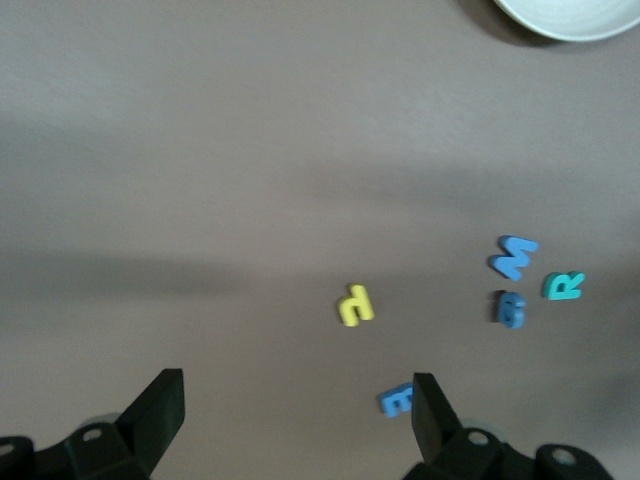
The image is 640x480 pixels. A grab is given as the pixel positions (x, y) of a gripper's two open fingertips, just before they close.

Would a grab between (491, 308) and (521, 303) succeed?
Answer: Yes

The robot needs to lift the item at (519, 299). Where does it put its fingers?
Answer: [[484, 323], [529, 290]]

